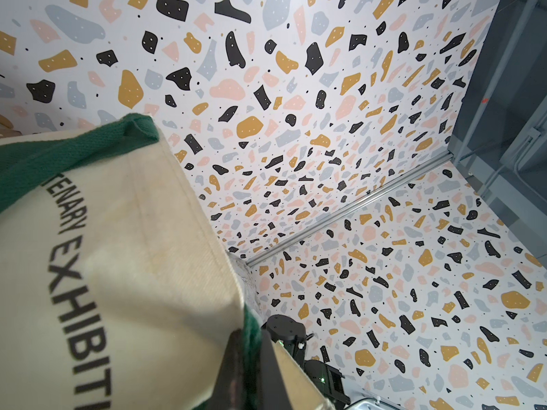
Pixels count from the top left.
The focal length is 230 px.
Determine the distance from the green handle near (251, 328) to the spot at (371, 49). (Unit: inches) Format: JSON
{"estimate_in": 24}

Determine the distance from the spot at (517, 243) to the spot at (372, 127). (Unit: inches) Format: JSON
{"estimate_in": 25}

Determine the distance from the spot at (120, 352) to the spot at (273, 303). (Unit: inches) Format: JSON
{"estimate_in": 39}

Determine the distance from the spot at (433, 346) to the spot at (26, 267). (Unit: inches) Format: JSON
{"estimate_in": 41}

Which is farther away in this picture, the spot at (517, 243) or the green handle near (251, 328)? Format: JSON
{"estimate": "spot at (517, 243)"}

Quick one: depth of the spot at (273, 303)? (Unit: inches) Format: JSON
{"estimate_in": 40}

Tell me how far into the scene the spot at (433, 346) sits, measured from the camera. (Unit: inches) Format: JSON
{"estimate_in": 32}

